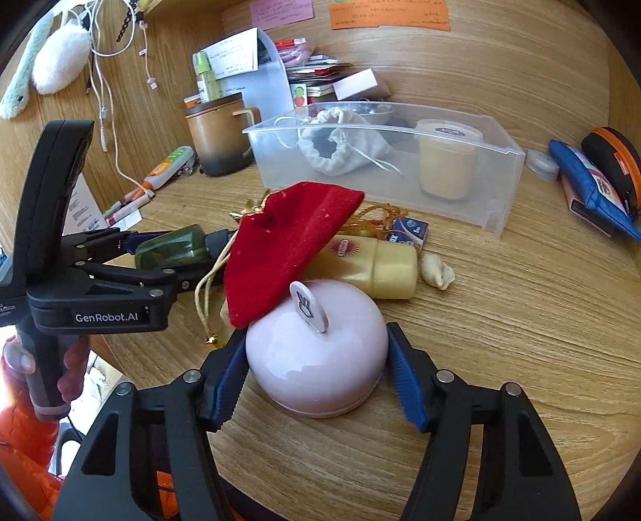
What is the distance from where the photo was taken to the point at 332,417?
98mm

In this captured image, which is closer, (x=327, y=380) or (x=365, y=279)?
(x=327, y=380)

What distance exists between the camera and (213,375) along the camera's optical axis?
74 mm

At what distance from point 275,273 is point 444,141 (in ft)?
0.49

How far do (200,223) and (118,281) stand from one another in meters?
0.15

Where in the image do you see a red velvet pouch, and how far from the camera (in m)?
(289, 245), 0.106 m

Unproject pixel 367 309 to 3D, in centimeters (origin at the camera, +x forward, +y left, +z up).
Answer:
(9.8, -2.0, -1.7)

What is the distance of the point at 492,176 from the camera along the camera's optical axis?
0.460 feet

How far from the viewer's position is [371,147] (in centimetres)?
17.8

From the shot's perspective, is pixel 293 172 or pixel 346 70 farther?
pixel 346 70

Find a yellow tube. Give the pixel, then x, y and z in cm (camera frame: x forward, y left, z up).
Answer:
(373, 265), at (13.0, -3.0, 0.1)

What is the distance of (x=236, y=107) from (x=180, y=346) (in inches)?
11.85

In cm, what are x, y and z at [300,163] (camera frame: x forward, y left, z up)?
(22.4, 1.5, 10.0)

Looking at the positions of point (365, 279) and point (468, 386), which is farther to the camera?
point (365, 279)

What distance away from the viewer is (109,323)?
0.09 m

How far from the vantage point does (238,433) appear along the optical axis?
9.5 cm

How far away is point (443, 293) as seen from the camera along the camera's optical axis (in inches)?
5.49

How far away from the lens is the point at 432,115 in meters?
0.25

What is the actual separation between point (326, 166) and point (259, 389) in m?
0.19
